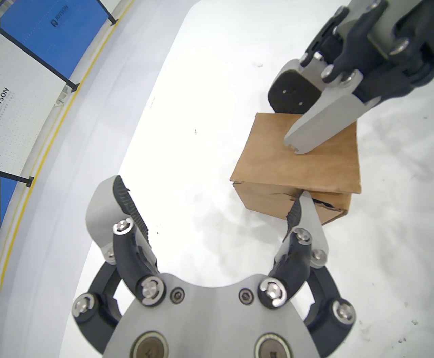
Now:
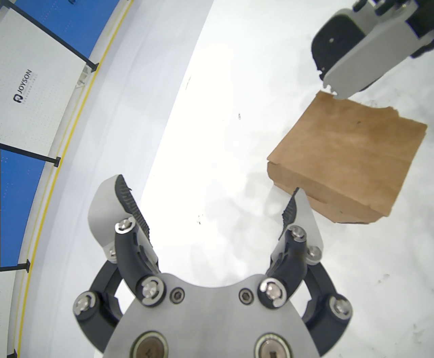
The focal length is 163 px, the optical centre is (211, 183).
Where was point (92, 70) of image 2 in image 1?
[72, 90]
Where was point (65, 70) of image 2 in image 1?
[44, 89]
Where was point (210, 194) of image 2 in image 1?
[167, 203]
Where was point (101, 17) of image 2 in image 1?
[83, 41]
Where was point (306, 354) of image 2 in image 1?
on the gripper
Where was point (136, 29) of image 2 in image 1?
[118, 53]
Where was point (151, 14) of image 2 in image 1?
[133, 40]
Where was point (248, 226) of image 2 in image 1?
[201, 231]
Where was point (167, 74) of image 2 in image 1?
[146, 95]
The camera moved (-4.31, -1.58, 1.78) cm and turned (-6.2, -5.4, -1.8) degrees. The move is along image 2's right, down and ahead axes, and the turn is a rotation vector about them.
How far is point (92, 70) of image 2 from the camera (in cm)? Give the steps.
Match in image 1: (72, 90)
Lens distortion: too large to triangulate
Depth ≈ 213.6 cm
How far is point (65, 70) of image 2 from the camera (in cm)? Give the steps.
Match in image 1: (44, 89)
Lens distortion: too large to triangulate
Depth ≈ 190.7 cm
